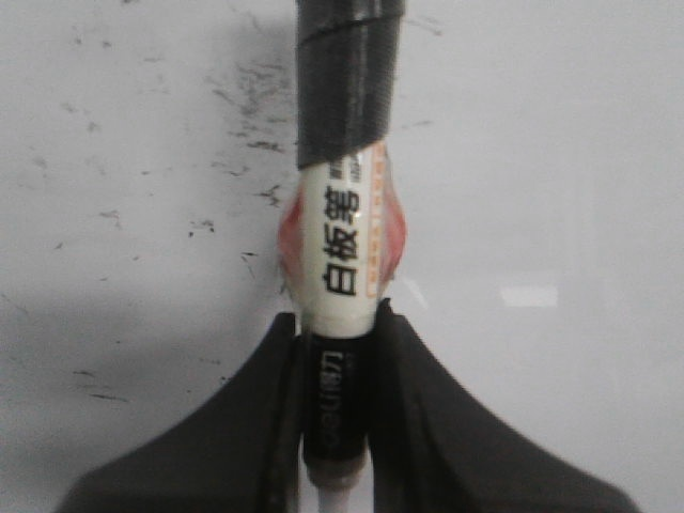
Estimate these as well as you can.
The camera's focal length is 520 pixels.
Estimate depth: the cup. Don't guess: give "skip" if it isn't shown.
skip

Does the surface at <36, 182> appear deeper in the image than the whiteboard marker? Don't guess: give "skip" if it isn't shown.
Yes

